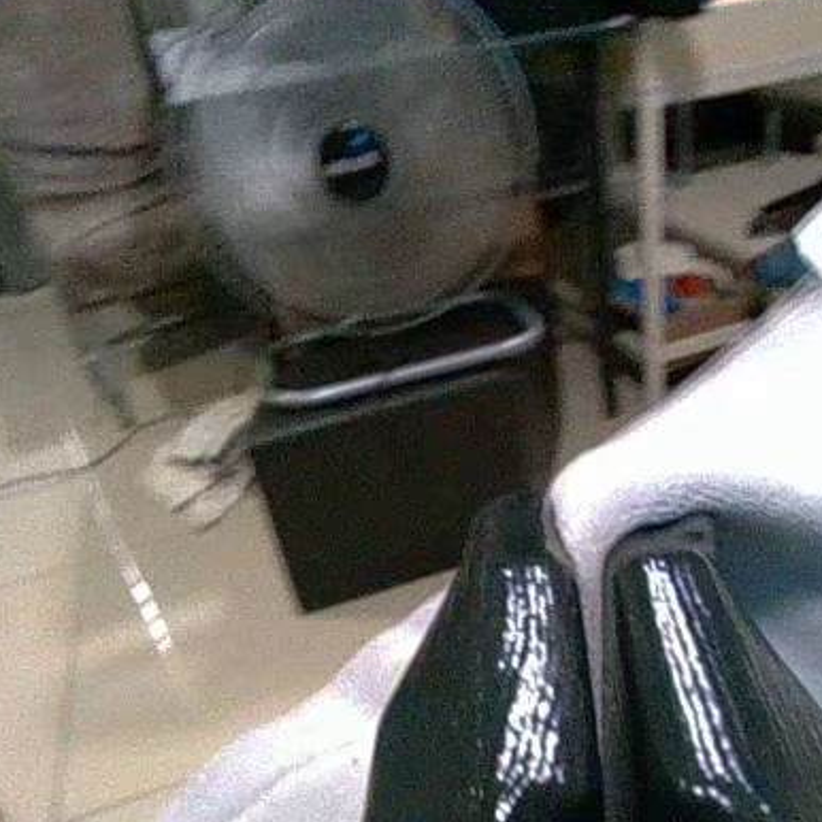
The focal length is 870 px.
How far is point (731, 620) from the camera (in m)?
0.07
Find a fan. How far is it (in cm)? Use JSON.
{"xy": [358, 150], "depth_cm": 102.2}
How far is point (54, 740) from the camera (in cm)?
110.3
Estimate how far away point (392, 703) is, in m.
0.07
